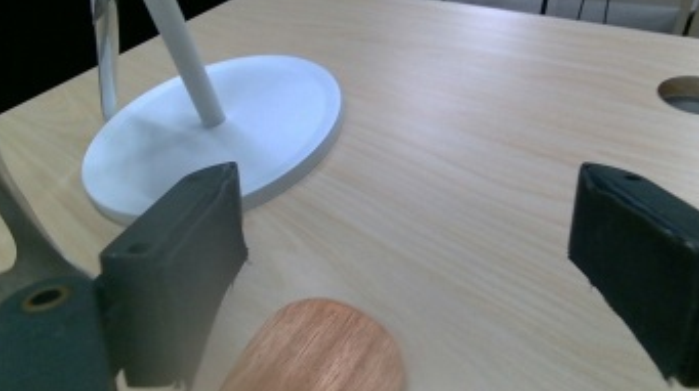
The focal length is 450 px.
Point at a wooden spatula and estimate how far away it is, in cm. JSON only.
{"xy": [318, 359], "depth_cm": 20.1}
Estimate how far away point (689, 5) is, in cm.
120.0
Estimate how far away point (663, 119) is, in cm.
29.9
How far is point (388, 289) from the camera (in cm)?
23.2
